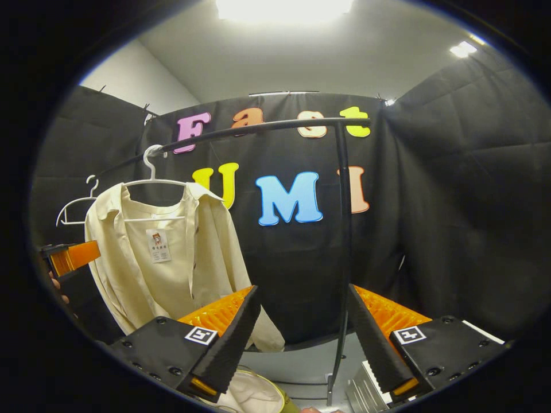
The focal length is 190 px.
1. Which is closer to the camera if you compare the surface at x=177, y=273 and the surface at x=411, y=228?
surface at x=177, y=273
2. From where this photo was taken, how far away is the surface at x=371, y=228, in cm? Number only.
96.4
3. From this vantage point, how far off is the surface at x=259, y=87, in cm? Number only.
216.4
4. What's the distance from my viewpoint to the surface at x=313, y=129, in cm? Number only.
104.0
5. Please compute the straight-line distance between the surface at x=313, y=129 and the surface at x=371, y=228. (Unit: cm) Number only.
77.7
